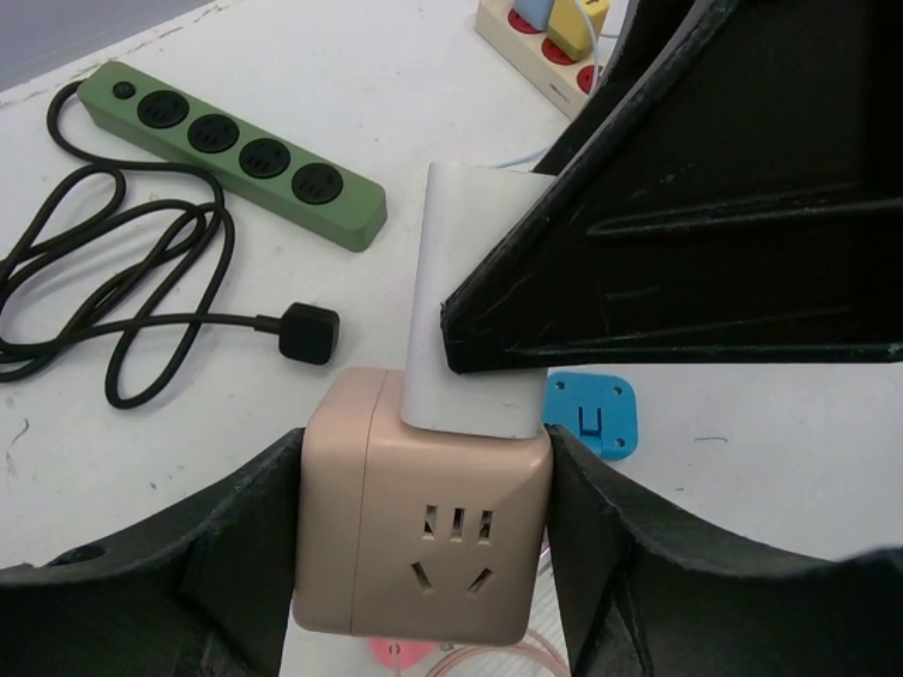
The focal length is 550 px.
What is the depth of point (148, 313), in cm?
37.1
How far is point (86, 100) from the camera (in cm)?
40.7
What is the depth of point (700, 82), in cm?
8.4
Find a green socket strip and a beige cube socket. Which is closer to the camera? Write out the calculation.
Green socket strip: at (277, 175), depth ≈ 39.5 cm
Beige cube socket: at (421, 525), depth ≈ 11.8 cm
Compare the depths: 11.8 < 39.5
Closer: beige cube socket
